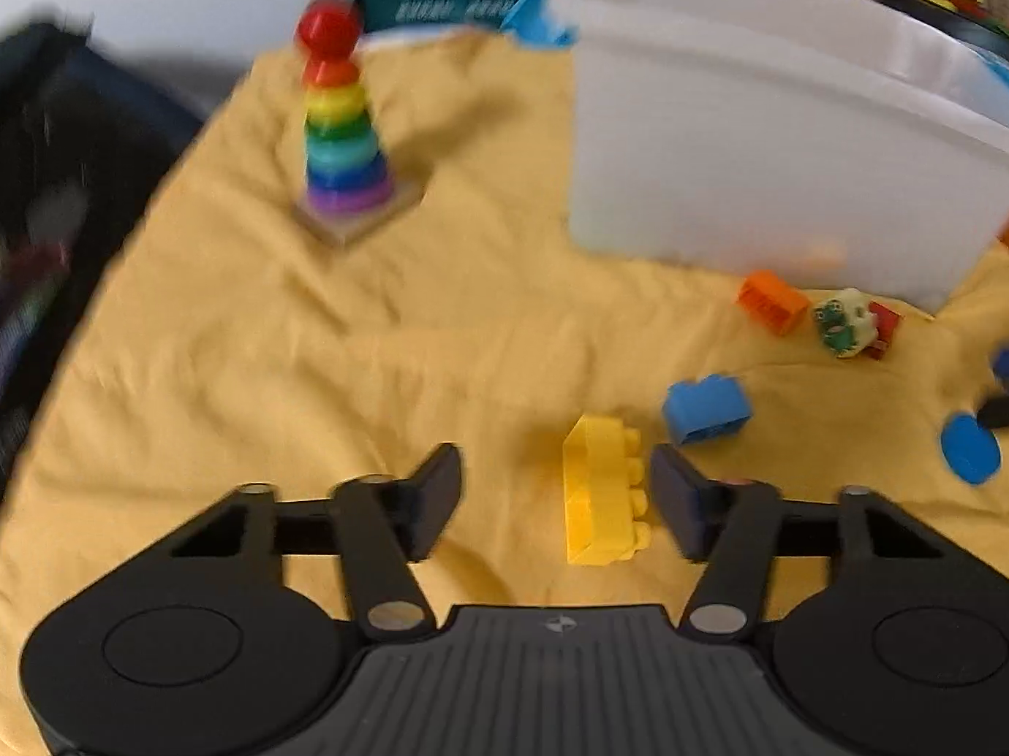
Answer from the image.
If the yellow brick seen at column 602, row 500 slides left in the image, does the sideways gap between it and the blue disc seen at column 969, row 448 get smaller?
=> no
If the picture were reflected across its vertical centre line, is the blue brick seen at column 705, row 409 then to the right or left of the blue disc seen at column 969, row 448?
=> right
If the image's left-right axis were reversed, which side of the orange brick seen at column 771, row 300 would the yellow brick seen at column 602, row 500 be on: left or right?
=> right
If we cropped this photo down to only its right half, would the blue brick seen at column 705, row 409 still be in it?
=> yes
